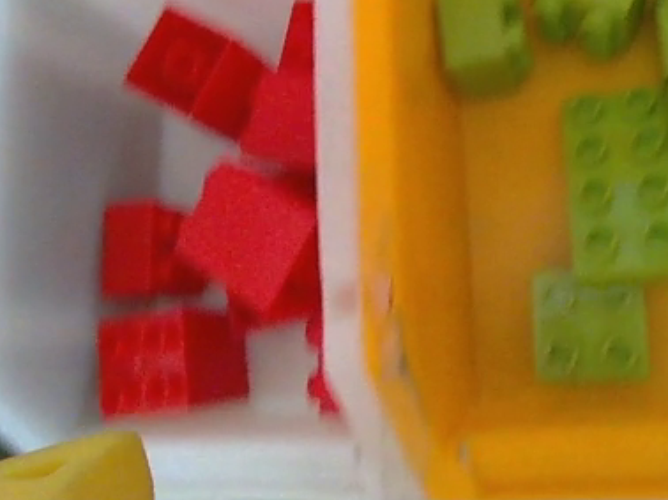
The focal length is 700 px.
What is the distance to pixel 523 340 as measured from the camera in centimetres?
21.8

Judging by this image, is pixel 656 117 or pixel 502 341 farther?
pixel 502 341

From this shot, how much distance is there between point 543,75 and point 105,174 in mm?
155

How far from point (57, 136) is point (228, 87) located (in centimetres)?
5.7

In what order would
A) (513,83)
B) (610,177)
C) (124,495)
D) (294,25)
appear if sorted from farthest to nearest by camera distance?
(294,25) > (513,83) > (610,177) > (124,495)

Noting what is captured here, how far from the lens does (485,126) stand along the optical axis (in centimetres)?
23.0

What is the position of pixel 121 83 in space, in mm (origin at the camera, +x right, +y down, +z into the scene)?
(-77, -61, 261)

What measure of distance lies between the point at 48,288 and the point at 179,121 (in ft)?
0.287

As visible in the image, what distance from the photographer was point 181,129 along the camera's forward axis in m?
0.279

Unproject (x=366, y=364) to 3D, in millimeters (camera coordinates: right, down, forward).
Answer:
(8, 26, 159)

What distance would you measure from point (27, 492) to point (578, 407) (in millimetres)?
155

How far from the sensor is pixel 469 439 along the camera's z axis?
0.180 m

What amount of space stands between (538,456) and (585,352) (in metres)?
0.035

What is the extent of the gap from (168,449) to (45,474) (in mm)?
138

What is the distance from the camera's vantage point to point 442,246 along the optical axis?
19.3cm

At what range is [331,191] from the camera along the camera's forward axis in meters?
0.168

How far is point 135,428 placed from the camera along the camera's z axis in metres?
0.226

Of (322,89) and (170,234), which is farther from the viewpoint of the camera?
(170,234)

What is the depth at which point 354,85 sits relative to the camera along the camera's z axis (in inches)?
6.63

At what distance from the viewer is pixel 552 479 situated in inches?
6.99

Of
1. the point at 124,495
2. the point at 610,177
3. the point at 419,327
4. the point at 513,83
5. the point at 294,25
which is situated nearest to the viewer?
the point at 124,495

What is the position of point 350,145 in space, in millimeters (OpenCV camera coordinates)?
(4, -25, 167)

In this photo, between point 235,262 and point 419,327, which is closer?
point 419,327
